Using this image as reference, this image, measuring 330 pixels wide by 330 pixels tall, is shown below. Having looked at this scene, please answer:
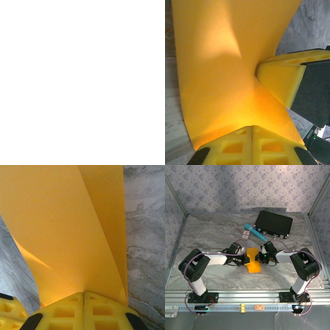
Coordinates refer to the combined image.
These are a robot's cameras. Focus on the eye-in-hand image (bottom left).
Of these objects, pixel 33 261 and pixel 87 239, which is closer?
pixel 87 239

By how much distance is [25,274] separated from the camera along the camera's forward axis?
15.8 centimetres

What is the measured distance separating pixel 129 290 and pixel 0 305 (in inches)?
4.18

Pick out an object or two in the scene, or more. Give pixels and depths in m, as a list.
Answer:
- sheet (68, 233): 0.087 m

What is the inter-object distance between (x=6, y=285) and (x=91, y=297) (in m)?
0.196

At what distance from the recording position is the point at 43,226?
10.3cm

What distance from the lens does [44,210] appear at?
0.096m

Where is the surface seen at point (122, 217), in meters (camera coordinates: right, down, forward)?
(0.019, -0.015, 0.065)

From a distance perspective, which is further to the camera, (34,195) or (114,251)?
(34,195)

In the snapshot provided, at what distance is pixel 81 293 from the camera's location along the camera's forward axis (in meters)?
0.087

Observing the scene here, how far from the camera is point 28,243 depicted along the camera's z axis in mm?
124

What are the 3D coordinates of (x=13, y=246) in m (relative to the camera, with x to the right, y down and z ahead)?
(-0.086, -0.002, 0.167)

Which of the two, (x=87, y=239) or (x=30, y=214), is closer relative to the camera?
(x=87, y=239)

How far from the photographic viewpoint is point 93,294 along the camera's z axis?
0.085m

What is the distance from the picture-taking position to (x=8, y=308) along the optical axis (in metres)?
0.117

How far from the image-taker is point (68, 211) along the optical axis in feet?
0.271

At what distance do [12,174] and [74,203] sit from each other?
0.071 metres

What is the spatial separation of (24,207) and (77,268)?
0.227 ft
